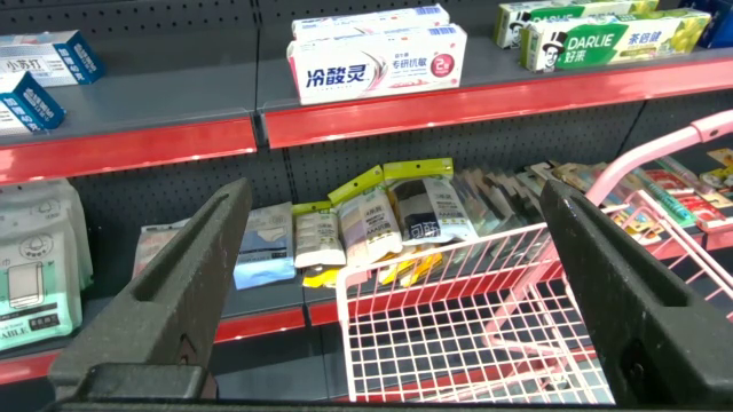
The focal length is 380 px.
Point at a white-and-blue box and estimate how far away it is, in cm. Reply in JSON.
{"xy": [31, 113], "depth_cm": 38.1}
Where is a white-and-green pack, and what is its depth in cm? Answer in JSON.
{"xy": [568, 44], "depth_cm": 46.1}
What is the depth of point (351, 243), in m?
0.775
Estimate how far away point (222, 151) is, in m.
0.422
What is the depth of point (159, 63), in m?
0.527
